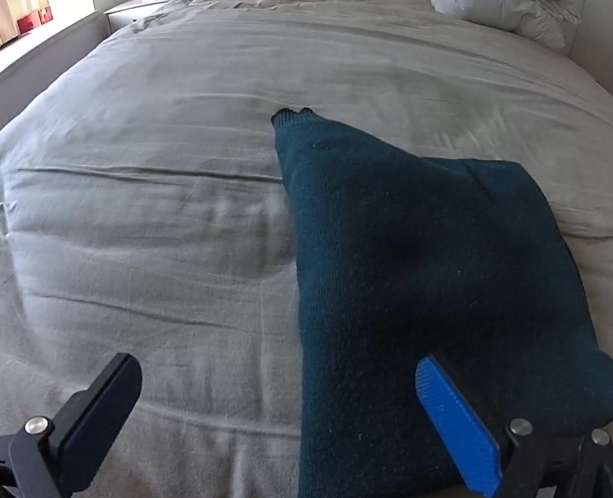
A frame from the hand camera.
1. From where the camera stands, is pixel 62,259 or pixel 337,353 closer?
Pixel 337,353.
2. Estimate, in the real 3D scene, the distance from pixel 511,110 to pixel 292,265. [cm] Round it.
Around 49 centimeters.
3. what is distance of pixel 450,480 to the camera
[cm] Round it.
Around 13 centimeters.
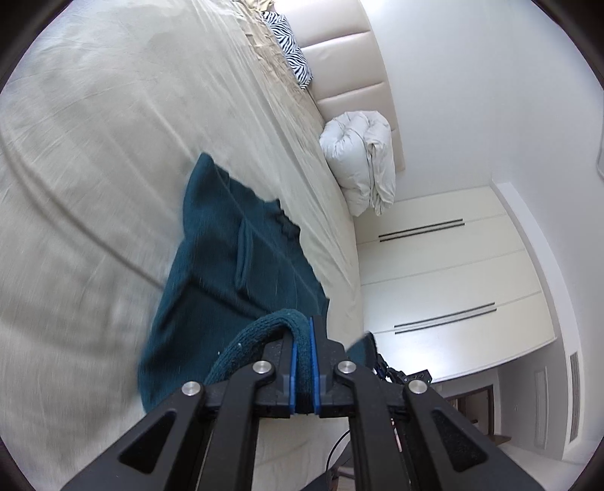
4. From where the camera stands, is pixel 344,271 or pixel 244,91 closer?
Pixel 244,91.
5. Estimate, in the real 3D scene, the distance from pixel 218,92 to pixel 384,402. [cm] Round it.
Around 47 centimeters.
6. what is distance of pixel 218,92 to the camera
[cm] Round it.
Around 32 centimeters.
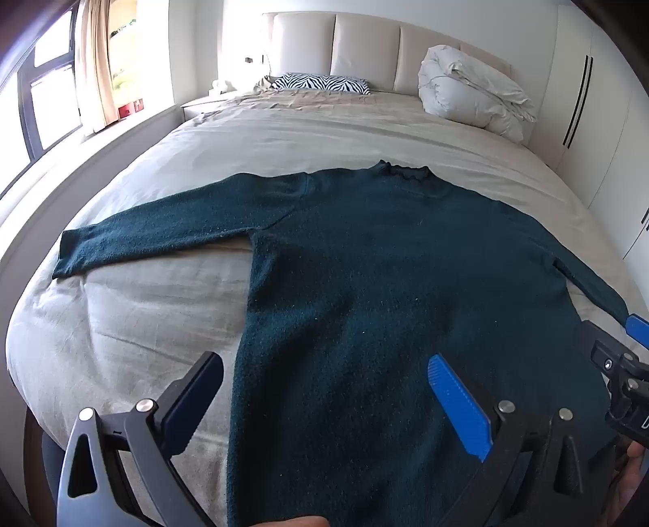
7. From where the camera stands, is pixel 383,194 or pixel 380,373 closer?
Pixel 380,373.
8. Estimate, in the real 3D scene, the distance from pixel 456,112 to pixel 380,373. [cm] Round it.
Around 146 centimeters.
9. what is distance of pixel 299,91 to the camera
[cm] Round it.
Around 120 centimeters.
